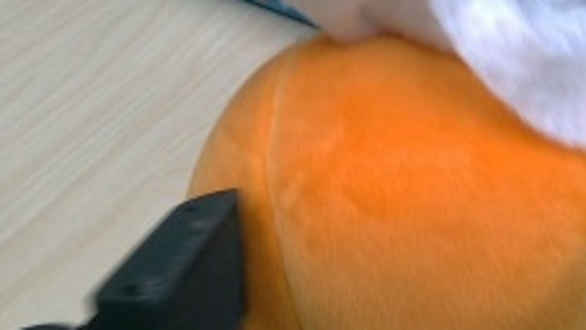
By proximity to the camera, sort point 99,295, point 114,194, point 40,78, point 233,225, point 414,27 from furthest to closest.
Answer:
point 40,78
point 114,194
point 414,27
point 233,225
point 99,295

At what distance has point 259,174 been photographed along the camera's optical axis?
0.302ft

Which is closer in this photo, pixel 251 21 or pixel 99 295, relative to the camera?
pixel 99 295

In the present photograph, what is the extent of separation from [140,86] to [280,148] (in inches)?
9.48

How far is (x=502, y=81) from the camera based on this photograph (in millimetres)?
102

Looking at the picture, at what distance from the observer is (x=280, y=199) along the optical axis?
0.088m

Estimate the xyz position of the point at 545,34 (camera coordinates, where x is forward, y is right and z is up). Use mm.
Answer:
(102, 49, 25)

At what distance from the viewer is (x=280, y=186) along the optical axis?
89mm

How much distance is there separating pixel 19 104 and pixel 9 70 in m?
0.037

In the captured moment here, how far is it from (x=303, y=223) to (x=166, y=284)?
2.5 centimetres

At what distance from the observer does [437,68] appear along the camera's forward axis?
11.4 cm

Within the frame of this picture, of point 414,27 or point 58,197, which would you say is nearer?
point 414,27

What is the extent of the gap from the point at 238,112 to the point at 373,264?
0.040 meters

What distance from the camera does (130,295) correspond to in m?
0.066

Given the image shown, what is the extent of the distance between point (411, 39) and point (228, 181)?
0.171 feet

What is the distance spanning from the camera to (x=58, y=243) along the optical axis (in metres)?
0.242

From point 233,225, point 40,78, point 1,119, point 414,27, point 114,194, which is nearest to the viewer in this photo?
point 233,225

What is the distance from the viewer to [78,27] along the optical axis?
1.221 ft

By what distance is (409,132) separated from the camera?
10.3cm

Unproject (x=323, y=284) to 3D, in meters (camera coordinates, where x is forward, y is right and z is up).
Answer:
(0.082, 0.005, -0.018)

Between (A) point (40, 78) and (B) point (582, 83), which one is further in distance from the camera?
(A) point (40, 78)

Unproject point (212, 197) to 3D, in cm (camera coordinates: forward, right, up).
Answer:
(9.1, -1.2, -0.5)

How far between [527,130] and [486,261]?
0.123 ft
